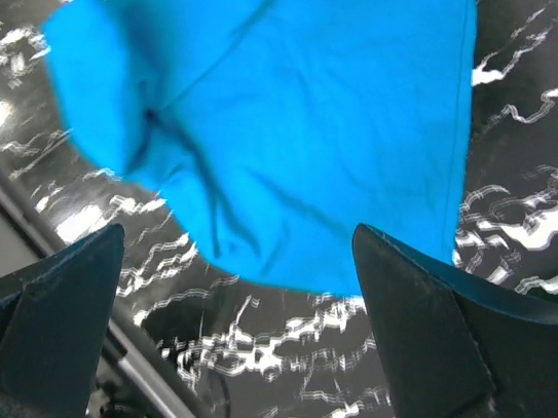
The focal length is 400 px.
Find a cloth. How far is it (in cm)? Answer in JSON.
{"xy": [272, 77], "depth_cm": 28.8}
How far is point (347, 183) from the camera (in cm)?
30.6
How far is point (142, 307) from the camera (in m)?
0.390
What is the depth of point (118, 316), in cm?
40.0
